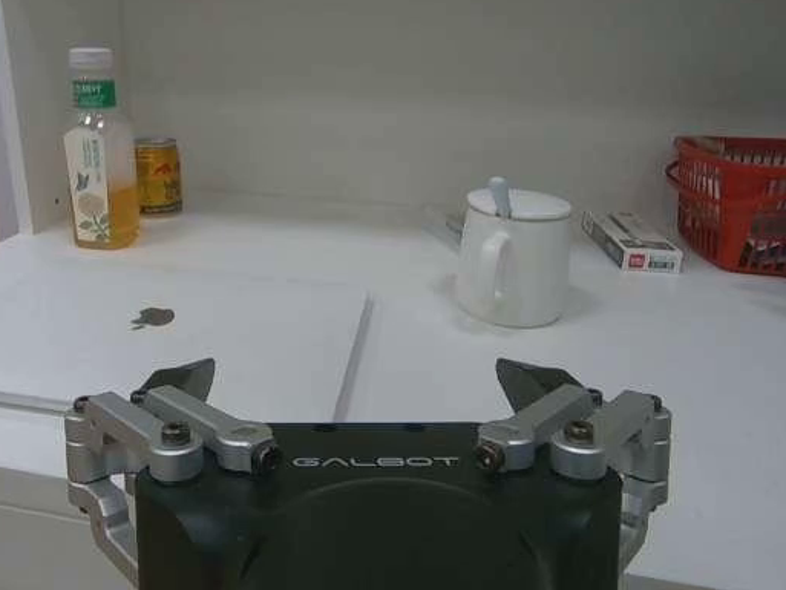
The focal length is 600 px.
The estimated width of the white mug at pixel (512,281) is 0.084 metres.
